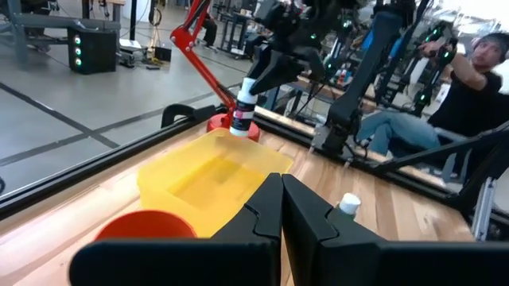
If you packed items into a bag while scanning the picture left to right, would the bottle near (348,205) go in after the red cup?
Yes
Suppose the bottle near (348,205) gets packed so it sits right over the red cup. In the photo, does the bottle near (348,205) move right or left?
Left
If they were matching objects, which would take up more pixels in this wrist-camera shot, the bottle near (348,205) or the red cup?
The red cup
With fake shallow focus locked on the nearest part of the scene, which of the bottle near (348,205) or the red cup would look crisper?
The red cup
